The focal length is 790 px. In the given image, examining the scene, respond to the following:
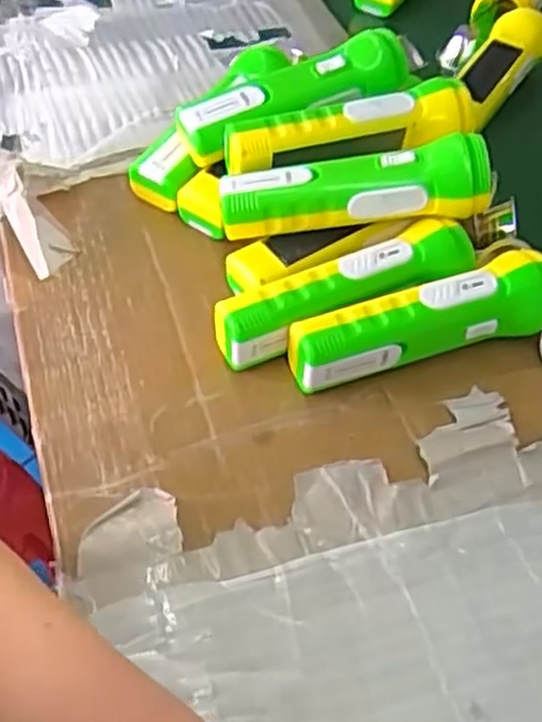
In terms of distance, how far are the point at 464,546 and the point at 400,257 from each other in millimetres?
166

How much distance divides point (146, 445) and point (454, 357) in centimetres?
18.7

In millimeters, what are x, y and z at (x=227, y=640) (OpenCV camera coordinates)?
(-20, 128, 364)

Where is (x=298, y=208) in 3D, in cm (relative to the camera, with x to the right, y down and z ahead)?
(1.6, -9.0, 46.8)

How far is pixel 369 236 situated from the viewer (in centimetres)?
48.3

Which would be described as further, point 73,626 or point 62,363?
point 62,363

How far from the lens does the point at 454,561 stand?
39.6 cm

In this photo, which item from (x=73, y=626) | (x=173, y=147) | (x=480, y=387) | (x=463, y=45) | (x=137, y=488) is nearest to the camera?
(x=73, y=626)

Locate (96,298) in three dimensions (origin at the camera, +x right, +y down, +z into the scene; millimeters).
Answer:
(-109, -39, 492)

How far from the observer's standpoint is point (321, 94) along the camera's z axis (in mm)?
513

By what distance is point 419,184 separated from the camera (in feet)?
1.503

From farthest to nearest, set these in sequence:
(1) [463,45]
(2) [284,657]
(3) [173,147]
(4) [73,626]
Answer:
(1) [463,45] → (3) [173,147] → (2) [284,657] → (4) [73,626]

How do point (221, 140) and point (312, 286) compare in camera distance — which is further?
point (221, 140)

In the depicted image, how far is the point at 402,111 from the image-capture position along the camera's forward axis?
1.604 ft

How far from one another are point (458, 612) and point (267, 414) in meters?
0.144

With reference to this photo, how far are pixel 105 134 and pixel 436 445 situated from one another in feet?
1.104

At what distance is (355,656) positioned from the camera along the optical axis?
14.37 inches

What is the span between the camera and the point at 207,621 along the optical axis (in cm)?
37.0

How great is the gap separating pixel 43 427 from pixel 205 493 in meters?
0.101

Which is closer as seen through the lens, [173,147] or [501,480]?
[501,480]

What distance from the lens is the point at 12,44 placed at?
2.097 ft

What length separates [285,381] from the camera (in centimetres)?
46.0

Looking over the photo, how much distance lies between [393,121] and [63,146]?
24.3 centimetres
